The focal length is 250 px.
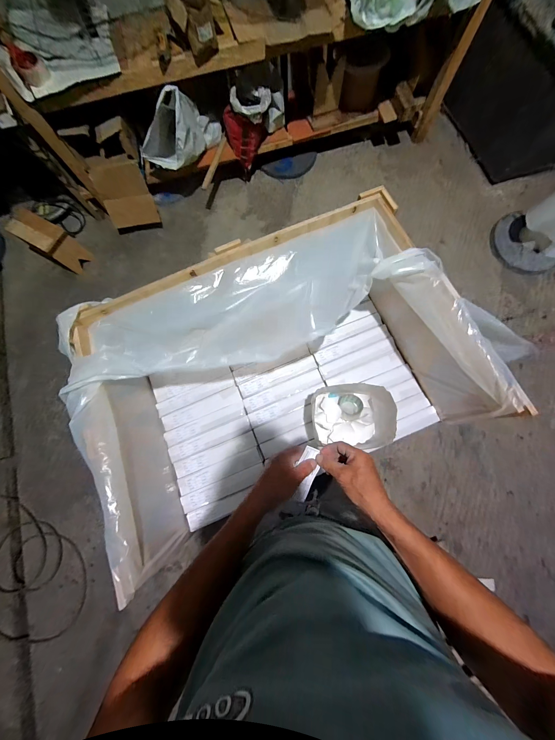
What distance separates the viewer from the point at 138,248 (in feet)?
5.414

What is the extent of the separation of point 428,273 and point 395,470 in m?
1.062

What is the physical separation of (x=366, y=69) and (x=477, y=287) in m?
1.449

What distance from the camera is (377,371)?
3.136 ft

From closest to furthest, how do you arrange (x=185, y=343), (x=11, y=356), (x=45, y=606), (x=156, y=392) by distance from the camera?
(x=185, y=343), (x=156, y=392), (x=45, y=606), (x=11, y=356)

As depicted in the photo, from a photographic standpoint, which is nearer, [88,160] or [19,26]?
[19,26]

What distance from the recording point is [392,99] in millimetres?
1578

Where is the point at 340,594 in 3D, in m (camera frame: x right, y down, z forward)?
(0.067, 0.238, 0.261)

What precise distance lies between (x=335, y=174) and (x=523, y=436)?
2033 mm

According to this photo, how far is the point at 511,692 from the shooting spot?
259 mm

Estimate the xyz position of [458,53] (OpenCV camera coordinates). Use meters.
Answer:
(1.040, -1.819, 1.411)

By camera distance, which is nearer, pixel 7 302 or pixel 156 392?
pixel 156 392

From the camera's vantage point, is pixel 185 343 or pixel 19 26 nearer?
pixel 185 343

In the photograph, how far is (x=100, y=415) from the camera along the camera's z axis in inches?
25.78

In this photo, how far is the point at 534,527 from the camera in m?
1.286

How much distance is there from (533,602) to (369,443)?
4.510ft

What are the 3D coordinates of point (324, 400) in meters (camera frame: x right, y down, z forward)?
(0.166, 0.107, 0.873)

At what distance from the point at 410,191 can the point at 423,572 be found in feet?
7.213

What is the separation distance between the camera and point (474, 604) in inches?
11.64

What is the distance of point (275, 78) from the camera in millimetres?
1426

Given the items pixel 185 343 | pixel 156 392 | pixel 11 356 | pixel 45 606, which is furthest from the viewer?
pixel 11 356

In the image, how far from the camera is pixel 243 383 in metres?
0.963

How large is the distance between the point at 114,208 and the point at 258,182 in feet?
3.142
